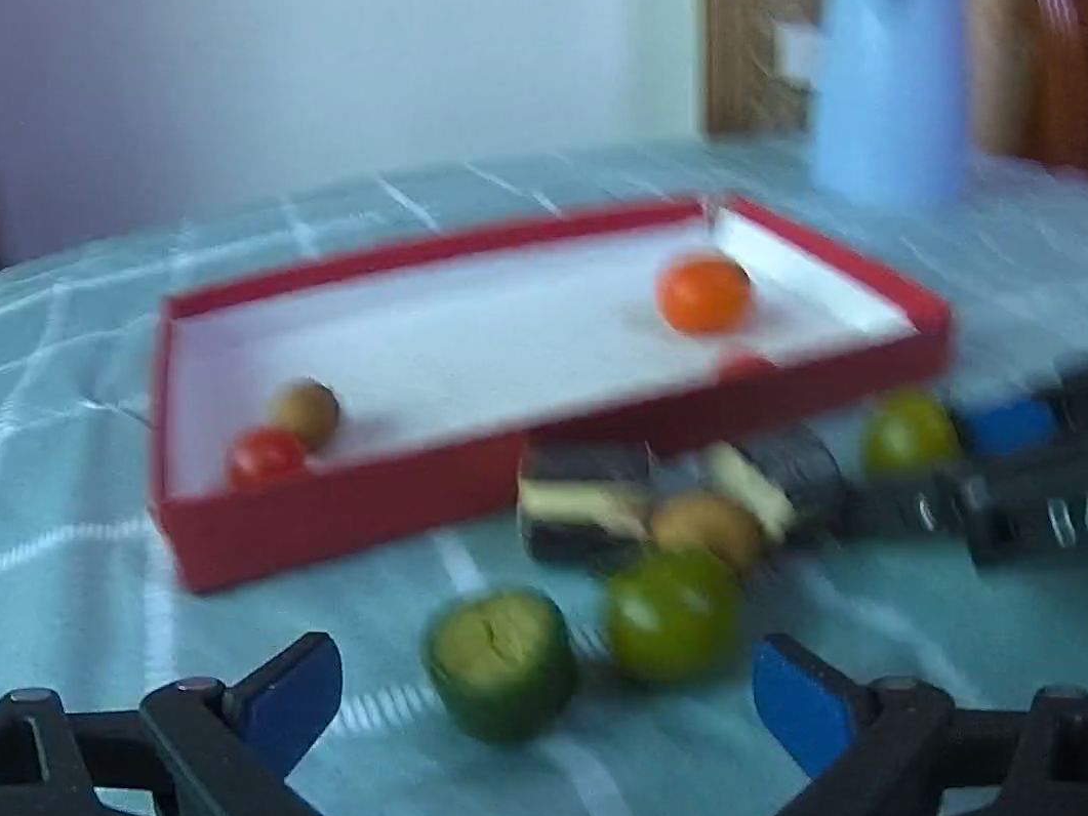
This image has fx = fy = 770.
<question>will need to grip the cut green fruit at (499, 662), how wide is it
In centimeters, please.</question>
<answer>about 3.0 centimeters</answer>
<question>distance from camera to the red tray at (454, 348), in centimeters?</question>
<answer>about 34.0 centimeters</answer>
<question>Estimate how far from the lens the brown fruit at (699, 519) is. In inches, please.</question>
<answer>about 7.8 inches</answer>
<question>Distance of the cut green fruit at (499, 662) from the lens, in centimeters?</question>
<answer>about 15.5 centimeters</answer>
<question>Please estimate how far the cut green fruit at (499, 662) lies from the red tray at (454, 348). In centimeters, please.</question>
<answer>about 20.9 centimeters</answer>
